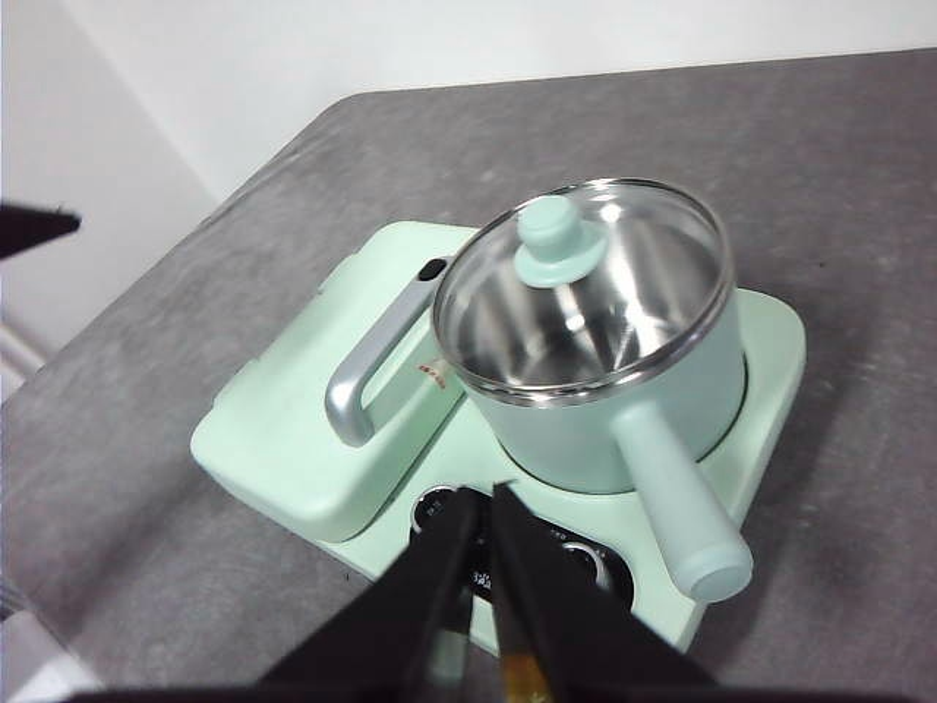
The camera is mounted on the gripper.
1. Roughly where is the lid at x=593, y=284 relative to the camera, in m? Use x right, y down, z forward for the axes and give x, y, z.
(0.056, -0.032, 0.323)
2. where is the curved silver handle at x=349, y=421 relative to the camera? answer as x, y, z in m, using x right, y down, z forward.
(-0.077, 0.042, 0.389)
